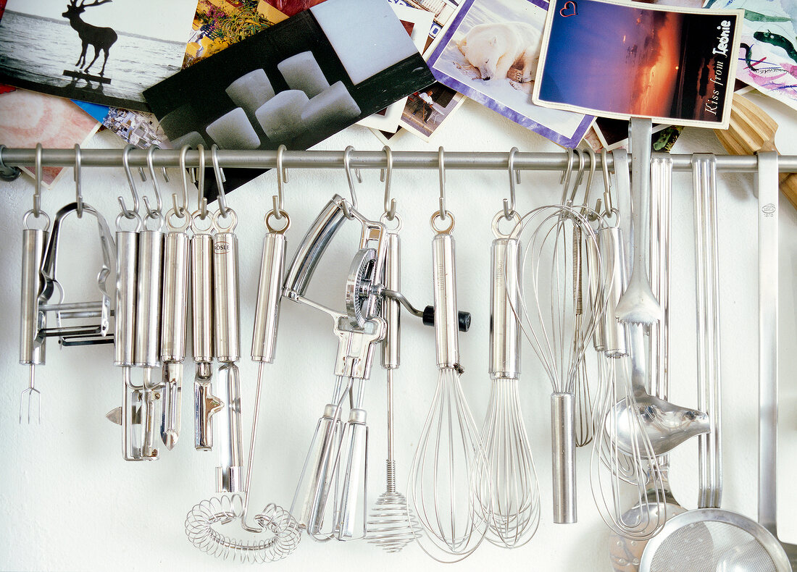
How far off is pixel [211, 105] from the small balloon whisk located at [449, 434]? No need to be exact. Approx. 319 millimeters
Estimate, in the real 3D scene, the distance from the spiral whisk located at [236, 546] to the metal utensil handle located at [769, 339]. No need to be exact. Approx. 431 millimeters
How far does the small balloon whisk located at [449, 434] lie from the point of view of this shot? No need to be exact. Approx. 758 millimeters
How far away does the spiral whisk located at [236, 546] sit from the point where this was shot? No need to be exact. Approx. 748 millimeters
